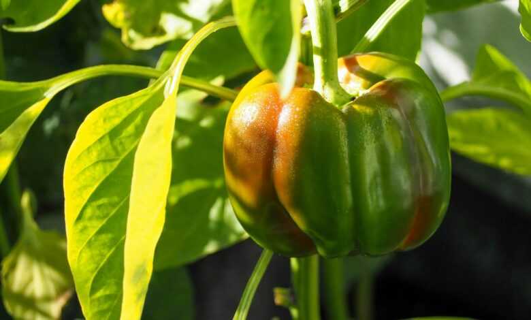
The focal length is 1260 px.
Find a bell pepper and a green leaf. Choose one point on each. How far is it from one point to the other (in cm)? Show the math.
Bell pepper: pixel (340, 161), depth ≈ 44.0 cm
Green leaf: pixel (197, 187), depth ≈ 57.8 cm
Difference in the image plane ≈ 5.9 cm
Depth difference = 57.8 - 44.0 = 13.8 cm
Distance = √(difference in the image plane² + depth difference²) = √(5.9² + 13.8²) = 15.0 cm
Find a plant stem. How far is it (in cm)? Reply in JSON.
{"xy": [137, 73], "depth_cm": 48.4}
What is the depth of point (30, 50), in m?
0.749
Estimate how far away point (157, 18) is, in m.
0.562
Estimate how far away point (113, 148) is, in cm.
45.9
